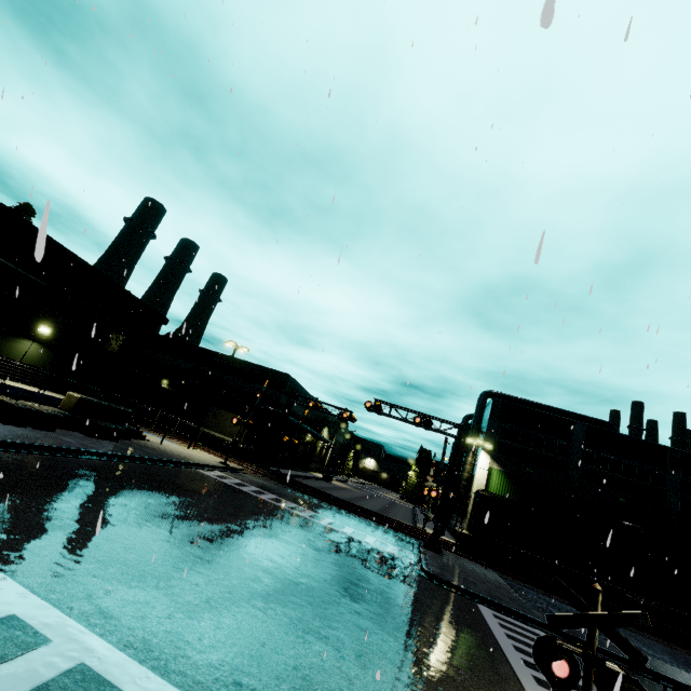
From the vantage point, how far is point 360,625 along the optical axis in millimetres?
8812

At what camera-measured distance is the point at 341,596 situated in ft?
33.7

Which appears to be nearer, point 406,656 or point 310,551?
point 406,656

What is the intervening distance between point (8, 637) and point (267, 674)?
147 inches

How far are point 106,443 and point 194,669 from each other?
1725 cm

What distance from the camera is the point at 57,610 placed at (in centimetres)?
543

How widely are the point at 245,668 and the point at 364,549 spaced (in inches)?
522

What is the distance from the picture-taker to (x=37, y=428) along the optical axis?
627 inches

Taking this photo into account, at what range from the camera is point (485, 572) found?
882 inches

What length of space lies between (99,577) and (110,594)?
2.10ft

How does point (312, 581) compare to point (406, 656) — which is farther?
point (312, 581)

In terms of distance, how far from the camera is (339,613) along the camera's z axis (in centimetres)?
905

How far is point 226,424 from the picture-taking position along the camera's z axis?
36812 millimetres

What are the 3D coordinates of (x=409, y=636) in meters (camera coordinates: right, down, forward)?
(1.72, 7.80, 9.26)

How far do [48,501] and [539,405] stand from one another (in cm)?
4006

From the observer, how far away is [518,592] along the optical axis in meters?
22.0

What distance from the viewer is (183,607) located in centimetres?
676

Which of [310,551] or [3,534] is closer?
[3,534]

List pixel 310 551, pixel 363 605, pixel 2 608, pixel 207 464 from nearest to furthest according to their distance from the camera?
pixel 2 608, pixel 363 605, pixel 310 551, pixel 207 464

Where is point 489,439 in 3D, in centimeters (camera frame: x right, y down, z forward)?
(1493, 978, 3578)

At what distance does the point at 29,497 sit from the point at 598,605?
1250cm

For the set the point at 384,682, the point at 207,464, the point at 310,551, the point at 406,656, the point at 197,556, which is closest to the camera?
the point at 384,682

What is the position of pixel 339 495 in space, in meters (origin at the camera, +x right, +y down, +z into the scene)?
(-0.71, 17.98, 41.53)
